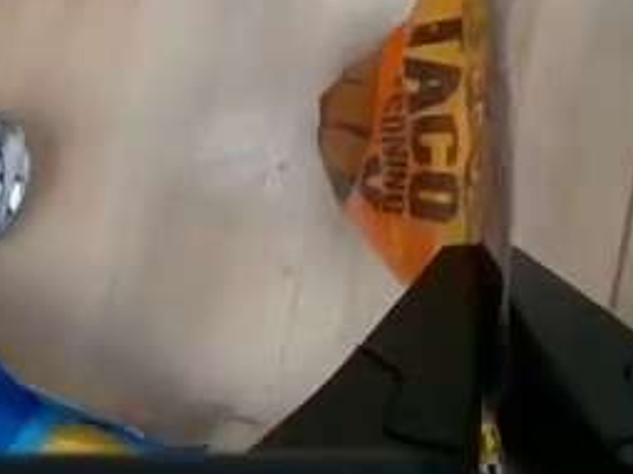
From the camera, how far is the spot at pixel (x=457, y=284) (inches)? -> 3.6
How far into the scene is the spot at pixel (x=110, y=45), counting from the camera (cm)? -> 20.2
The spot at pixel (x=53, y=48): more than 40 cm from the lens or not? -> nope
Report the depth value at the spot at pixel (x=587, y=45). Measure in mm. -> 197
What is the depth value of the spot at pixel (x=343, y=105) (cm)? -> 20.1
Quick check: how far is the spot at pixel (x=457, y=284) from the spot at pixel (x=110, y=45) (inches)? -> 5.4
